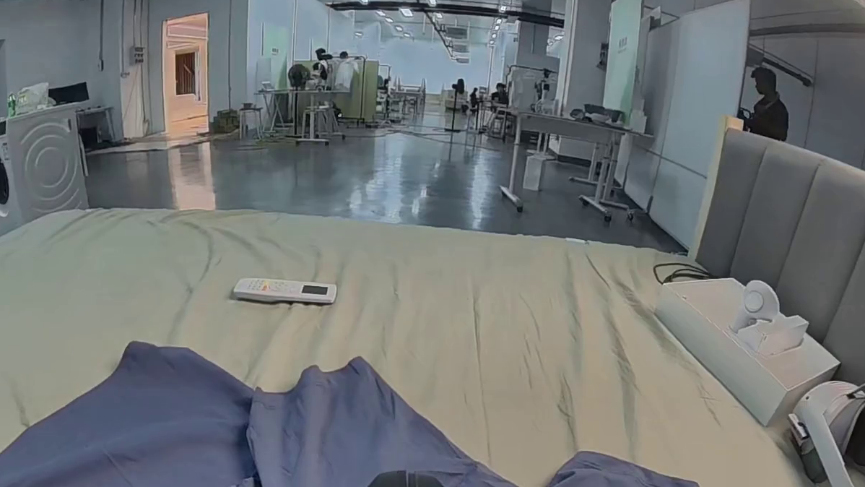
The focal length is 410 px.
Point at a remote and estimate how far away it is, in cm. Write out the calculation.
Location: (251, 287)
Endpoints: (235, 288), (336, 294)
Apparent size = sqrt((336 - 235)^2 + (294 - 288)^2) = 101 px
Physical size ≈ 15.9 cm
Distance = focal length * physical size / apparent size = 410 * 15.9 / 101 = 64.5 cm
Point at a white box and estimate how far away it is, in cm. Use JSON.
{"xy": [699, 311], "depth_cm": 52.5}
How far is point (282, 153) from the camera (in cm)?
475.3
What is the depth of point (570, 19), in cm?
450.8
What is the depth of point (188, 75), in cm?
608.4
